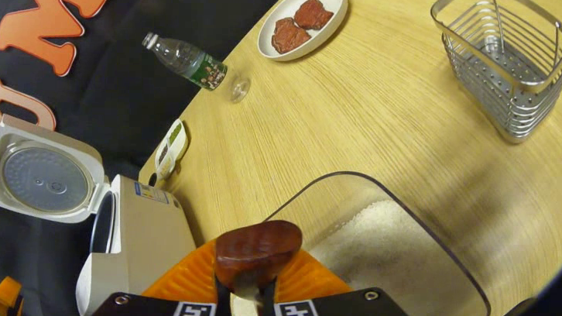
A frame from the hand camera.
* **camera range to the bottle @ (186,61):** 37.0 cm.
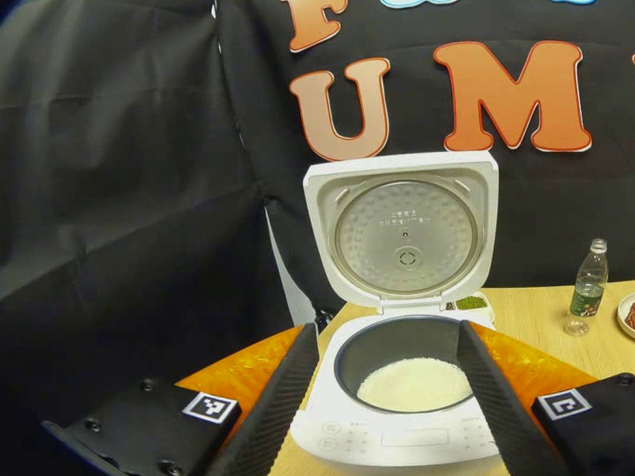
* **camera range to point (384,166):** 32.9 cm.
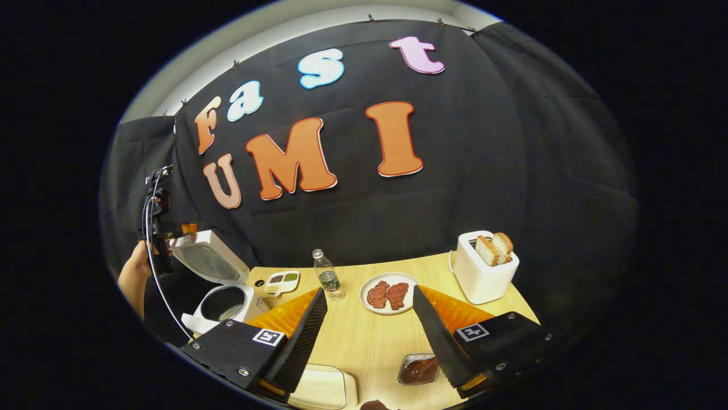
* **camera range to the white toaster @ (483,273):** 34.3 cm.
